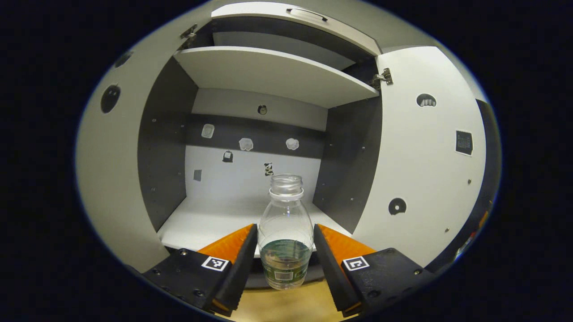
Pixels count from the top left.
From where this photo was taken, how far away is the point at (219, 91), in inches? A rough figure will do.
It's roughly 15 in from the lens.
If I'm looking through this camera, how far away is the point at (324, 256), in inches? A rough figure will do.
Approximately 4 in.
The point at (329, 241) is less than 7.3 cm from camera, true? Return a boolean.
False
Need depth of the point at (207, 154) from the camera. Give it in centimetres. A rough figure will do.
It's roughly 41 cm from the lens.
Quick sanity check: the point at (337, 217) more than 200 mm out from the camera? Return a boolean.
True
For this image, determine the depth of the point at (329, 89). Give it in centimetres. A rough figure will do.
33 cm from the camera.
